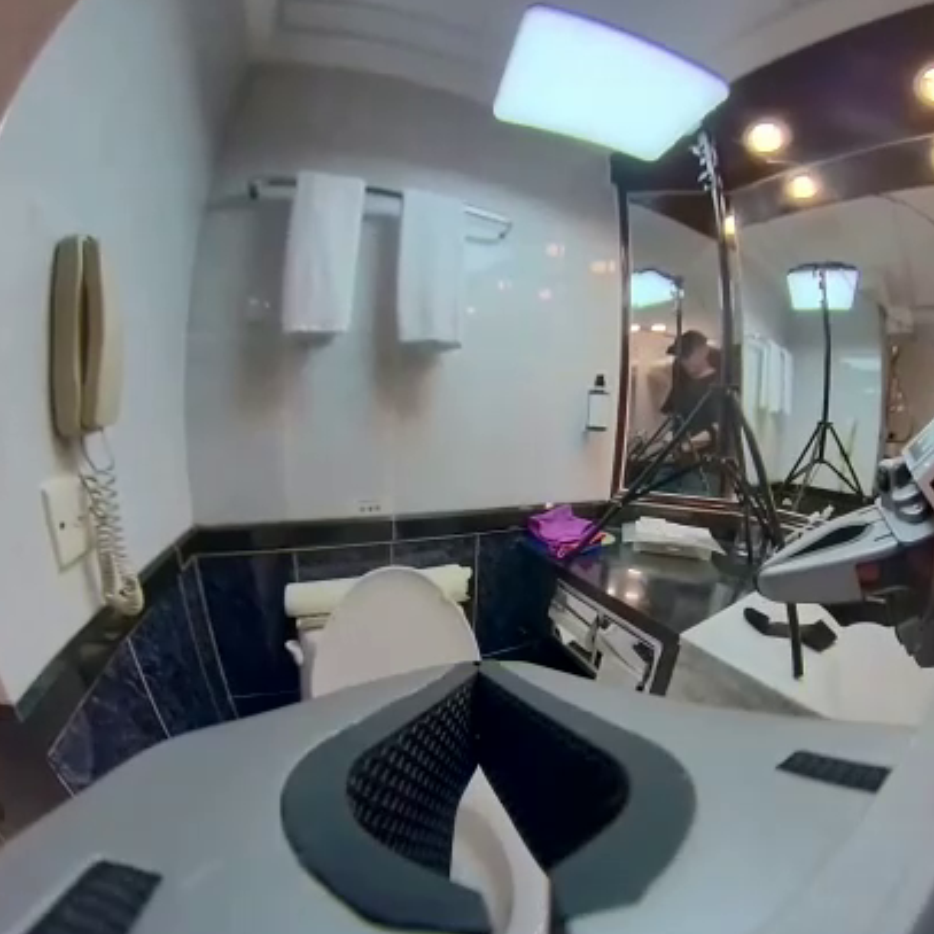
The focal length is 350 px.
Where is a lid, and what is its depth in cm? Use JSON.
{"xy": [393, 623], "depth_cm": 65.2}
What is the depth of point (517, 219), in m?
0.805
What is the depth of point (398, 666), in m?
0.647
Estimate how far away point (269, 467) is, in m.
0.688
